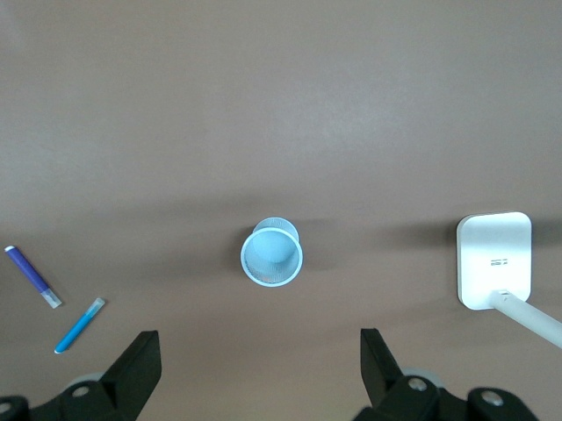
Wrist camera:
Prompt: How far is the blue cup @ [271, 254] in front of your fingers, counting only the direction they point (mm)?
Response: Looks like 407 mm.

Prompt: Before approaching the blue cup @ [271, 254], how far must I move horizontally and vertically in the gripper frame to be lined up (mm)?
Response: It's 4 mm to the left and 60 mm down.

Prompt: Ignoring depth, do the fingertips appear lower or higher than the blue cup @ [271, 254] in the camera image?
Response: In the camera image, the fingertips appear lower than the blue cup @ [271, 254].

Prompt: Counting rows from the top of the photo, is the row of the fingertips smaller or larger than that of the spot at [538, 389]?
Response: The row number is smaller for the fingertips.

